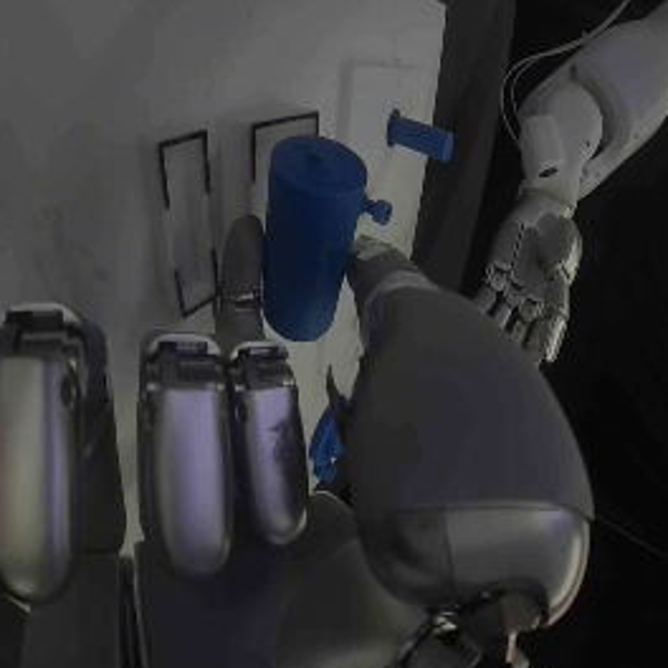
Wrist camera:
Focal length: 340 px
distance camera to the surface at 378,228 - 26 centimetres
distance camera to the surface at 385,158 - 23 centimetres
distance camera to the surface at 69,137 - 8 centimetres
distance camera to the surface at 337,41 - 15 centimetres
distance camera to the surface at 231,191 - 12 centimetres
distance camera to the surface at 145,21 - 8 centimetres
